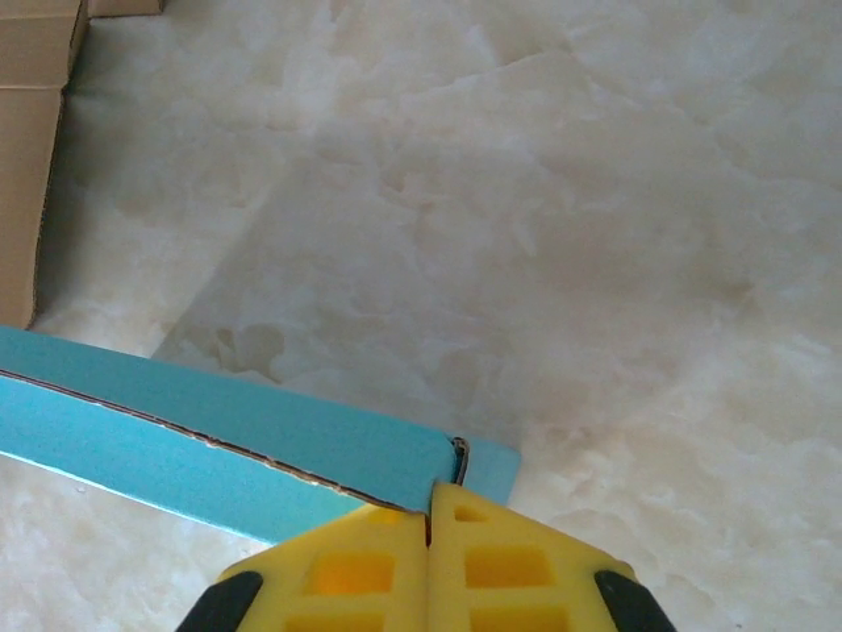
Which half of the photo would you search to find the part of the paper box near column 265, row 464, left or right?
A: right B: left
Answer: B
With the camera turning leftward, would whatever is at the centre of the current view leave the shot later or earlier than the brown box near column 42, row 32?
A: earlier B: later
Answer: A
